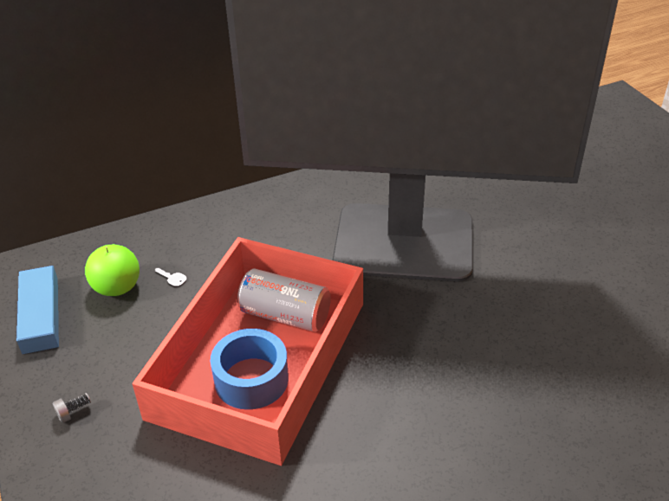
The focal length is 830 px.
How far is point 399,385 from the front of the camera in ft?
3.679

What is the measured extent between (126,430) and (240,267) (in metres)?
0.307

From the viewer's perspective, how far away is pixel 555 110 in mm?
1141

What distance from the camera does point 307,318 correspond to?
115.5 cm

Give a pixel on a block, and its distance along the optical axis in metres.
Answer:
(37,310), 1.197 metres

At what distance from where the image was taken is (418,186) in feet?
4.160

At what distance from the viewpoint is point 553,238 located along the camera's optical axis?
1.342m

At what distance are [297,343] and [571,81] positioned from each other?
1.711 ft

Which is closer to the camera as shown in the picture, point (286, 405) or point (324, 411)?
point (286, 405)

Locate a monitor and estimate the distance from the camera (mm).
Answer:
[418,102], 1158 mm

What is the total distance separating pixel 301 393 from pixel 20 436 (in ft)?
1.220

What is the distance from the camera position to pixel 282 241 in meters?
1.348

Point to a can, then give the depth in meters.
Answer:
(284, 299), 1.162 meters

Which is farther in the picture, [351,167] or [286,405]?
[351,167]

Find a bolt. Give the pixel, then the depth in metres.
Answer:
[69, 407], 1.079 metres

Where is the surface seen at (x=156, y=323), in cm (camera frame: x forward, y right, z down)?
(121.7, -26.2, 10.7)

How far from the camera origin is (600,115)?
63.40 inches

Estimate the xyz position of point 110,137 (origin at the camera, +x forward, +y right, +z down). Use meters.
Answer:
(1.637, -0.444, -0.225)

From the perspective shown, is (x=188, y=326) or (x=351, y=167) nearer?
(x=188, y=326)

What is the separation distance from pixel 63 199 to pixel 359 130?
0.760 metres

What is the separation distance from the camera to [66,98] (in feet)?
5.079
